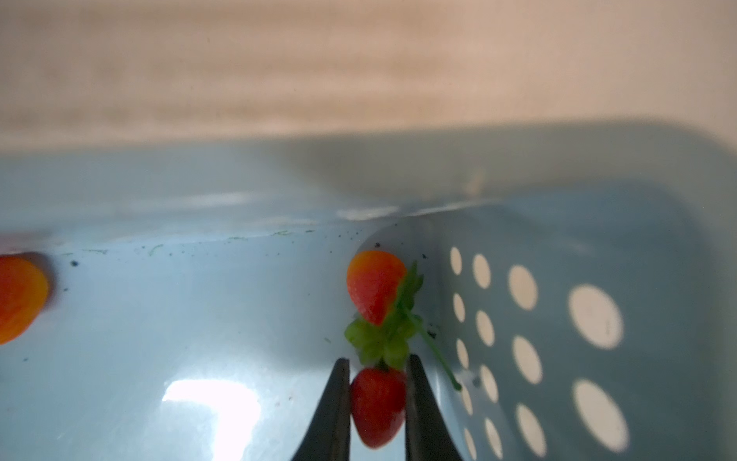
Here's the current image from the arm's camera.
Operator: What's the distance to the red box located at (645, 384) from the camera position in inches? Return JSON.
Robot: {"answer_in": null}
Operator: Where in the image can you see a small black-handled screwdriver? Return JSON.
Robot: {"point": null}
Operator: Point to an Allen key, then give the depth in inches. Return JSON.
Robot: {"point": null, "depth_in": null}
